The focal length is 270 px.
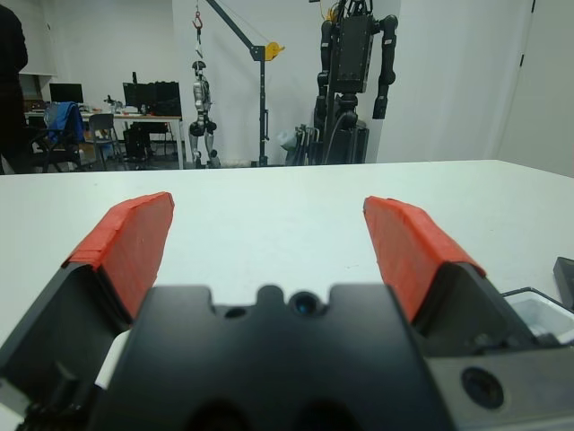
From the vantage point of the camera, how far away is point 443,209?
411 mm

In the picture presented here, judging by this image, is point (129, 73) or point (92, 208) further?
point (129, 73)

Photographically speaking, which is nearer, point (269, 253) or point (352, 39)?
point (269, 253)

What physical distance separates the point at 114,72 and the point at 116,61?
12.4 cm

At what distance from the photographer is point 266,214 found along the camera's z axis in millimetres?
376

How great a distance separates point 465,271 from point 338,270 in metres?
0.18

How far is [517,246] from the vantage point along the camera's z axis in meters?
0.31

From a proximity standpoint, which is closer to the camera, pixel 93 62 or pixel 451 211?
pixel 451 211

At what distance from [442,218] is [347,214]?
0.433 feet

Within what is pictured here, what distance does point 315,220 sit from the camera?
1.174ft

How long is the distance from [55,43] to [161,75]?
50.21 inches

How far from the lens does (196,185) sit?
1.606 feet

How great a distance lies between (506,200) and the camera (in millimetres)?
461

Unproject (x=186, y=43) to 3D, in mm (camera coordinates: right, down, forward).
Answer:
(-819, -1765, 2592)

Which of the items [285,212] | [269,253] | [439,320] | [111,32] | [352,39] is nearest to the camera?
[439,320]

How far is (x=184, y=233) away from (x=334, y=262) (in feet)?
0.56

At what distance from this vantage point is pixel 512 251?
0.29 meters

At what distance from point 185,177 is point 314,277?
1.278 feet

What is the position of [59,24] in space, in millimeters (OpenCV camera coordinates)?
(-2461, -2350, 3036)

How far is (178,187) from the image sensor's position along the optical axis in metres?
0.48

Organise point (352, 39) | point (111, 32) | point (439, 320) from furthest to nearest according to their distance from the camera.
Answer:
point (111, 32)
point (352, 39)
point (439, 320)

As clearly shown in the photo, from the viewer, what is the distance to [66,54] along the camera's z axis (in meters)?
3.16

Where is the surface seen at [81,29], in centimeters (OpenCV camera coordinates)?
(-221.5, -230.2, 307.2)
